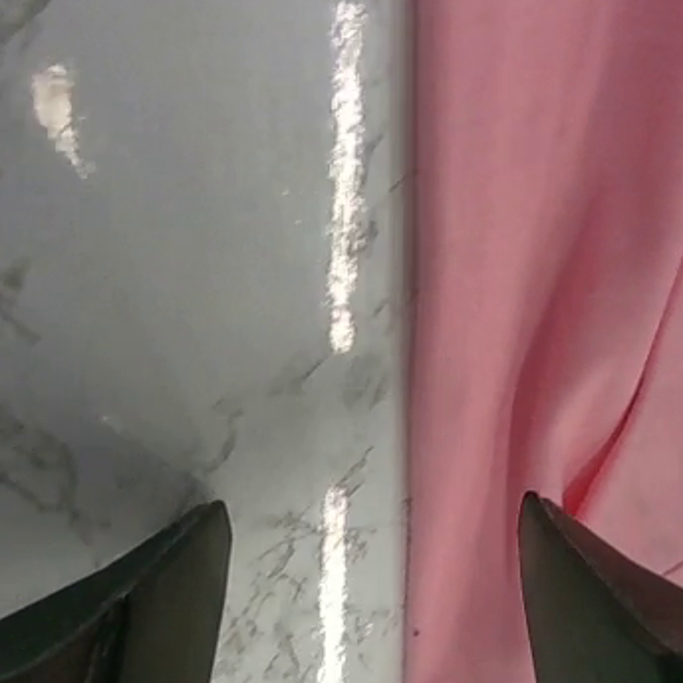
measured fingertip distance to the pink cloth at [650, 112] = 10 cm
